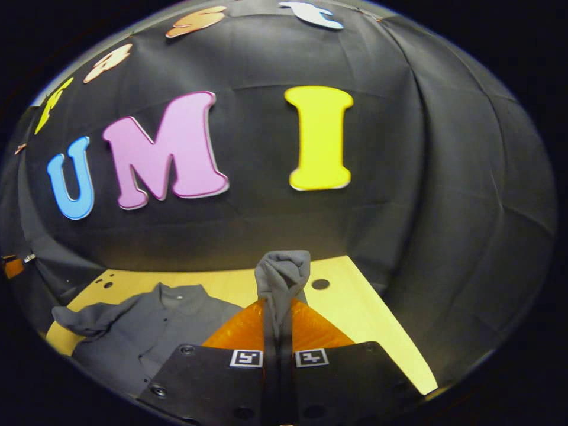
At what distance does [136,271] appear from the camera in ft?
1.938

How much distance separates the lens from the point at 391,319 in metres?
0.315

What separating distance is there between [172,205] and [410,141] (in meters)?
0.754

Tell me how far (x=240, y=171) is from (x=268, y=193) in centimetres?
9.8

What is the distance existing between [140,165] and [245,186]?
0.302m

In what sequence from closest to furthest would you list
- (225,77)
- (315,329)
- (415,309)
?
1. (315,329)
2. (225,77)
3. (415,309)

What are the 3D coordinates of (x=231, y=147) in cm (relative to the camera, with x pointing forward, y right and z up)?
(41.7, -12.3, 17.8)

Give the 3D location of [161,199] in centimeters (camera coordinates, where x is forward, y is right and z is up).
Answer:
(43.7, -33.1, 4.5)

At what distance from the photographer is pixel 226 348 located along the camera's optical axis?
0.065m

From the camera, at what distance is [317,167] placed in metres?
0.470

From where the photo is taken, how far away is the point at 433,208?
43.7cm

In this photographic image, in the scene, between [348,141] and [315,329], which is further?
[348,141]

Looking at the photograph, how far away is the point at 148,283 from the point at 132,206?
1.130ft

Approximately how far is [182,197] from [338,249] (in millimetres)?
528

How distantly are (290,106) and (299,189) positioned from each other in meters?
0.245

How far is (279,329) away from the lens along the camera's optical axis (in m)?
0.088

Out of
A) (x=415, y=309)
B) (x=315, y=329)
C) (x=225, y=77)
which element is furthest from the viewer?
(x=415, y=309)

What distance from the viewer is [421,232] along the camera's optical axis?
481 millimetres

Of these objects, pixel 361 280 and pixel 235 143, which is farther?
pixel 361 280

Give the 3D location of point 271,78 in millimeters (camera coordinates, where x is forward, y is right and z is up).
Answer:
(364, -23, 382)

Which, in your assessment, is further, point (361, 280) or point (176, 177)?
point (361, 280)

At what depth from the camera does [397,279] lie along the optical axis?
560 mm

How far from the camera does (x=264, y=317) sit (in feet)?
0.332
